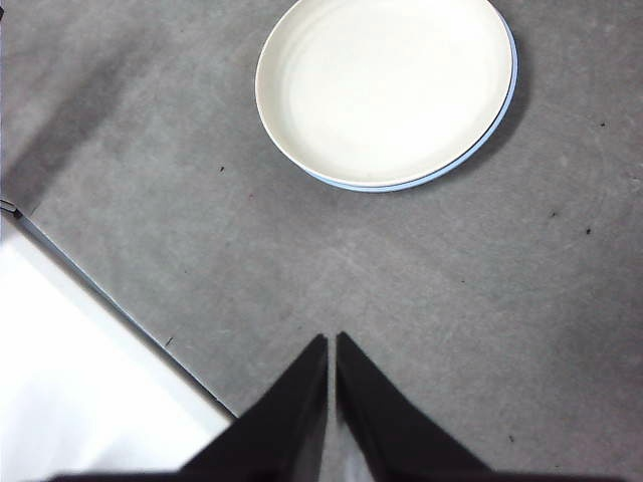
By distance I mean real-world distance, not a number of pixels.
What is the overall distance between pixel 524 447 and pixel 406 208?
18.1 cm

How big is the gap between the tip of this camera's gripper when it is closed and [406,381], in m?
0.212

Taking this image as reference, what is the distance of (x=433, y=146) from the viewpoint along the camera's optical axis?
355mm

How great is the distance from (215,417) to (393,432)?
30.6 cm

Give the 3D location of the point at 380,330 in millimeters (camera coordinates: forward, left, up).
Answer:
(332, -37, -67)

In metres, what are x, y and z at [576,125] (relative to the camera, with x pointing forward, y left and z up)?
(0.337, -0.182, 0.085)

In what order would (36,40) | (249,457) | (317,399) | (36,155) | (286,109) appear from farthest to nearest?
(36,40) → (36,155) → (286,109) → (317,399) → (249,457)

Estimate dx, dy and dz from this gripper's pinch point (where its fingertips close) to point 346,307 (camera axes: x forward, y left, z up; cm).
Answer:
(22.1, -1.2, -2.2)

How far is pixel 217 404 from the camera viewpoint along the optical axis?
351mm

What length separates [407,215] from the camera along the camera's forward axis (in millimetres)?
354

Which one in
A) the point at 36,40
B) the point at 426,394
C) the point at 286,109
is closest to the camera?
the point at 426,394

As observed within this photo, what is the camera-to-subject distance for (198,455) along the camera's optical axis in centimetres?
7.1

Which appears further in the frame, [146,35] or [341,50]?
[146,35]

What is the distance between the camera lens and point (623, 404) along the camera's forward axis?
0.279 m

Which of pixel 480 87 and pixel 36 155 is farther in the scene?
pixel 36 155

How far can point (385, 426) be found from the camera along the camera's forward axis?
77mm

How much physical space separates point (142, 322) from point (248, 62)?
265 millimetres

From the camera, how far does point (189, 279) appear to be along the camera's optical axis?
1.279ft

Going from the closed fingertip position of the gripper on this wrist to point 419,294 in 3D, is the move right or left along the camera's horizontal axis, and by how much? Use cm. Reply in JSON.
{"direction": "right", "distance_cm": 6.5}

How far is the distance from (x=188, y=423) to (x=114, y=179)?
24.6 centimetres

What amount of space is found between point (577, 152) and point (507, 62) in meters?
0.083

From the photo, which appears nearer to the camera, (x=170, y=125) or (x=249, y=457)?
(x=249, y=457)

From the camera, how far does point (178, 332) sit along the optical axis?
1.237 feet

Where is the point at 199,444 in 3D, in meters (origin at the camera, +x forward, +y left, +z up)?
(0.343, 0.098, -0.154)

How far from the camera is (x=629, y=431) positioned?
0.897 ft

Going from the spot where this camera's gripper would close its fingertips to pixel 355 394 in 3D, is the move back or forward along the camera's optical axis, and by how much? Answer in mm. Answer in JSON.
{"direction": "back", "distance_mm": 35}

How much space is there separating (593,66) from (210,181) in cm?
32.8
